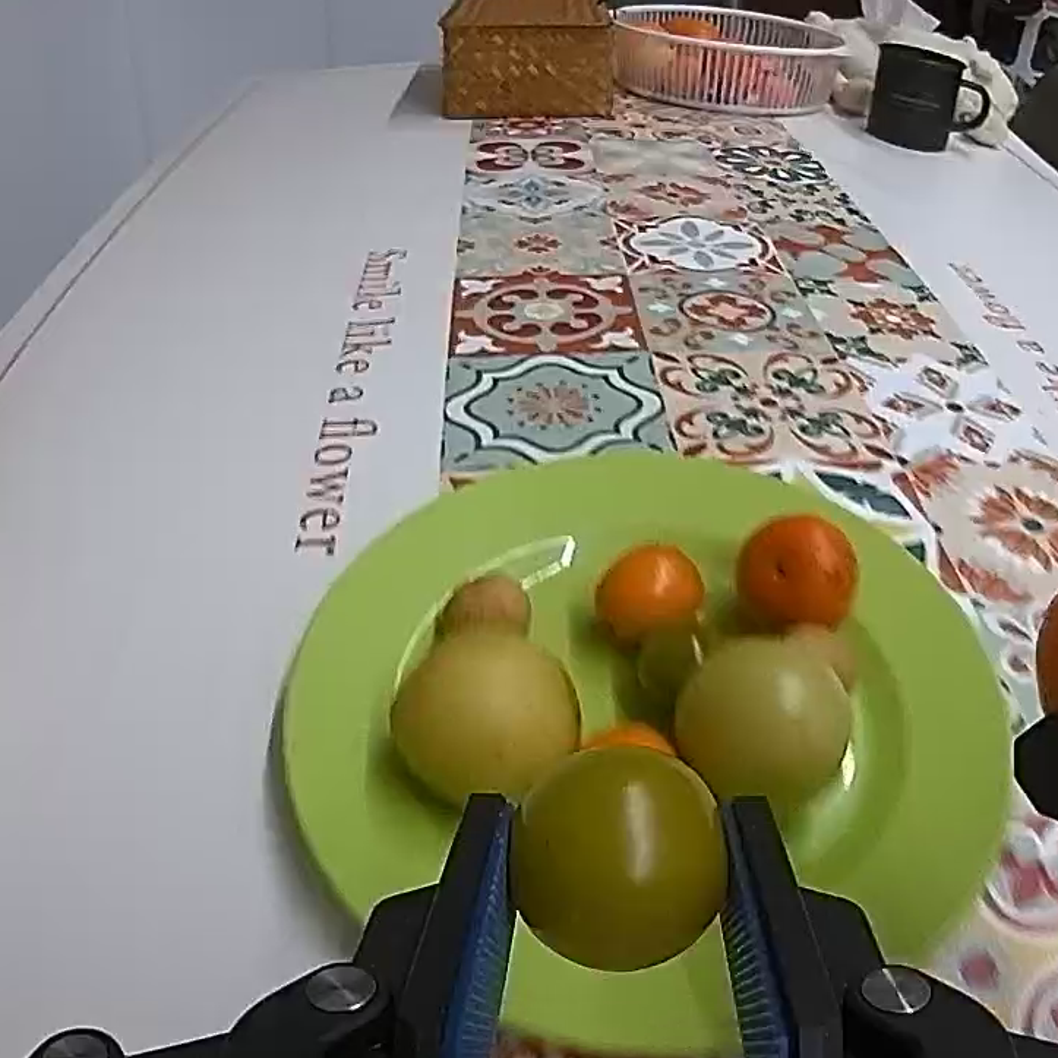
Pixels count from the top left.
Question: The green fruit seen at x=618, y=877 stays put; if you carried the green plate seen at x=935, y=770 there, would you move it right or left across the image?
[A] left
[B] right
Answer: [A] left

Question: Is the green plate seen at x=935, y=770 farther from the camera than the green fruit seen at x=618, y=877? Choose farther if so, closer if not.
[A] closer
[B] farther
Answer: [B] farther

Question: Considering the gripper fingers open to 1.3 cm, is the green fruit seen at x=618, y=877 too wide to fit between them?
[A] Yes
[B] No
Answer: [A] Yes

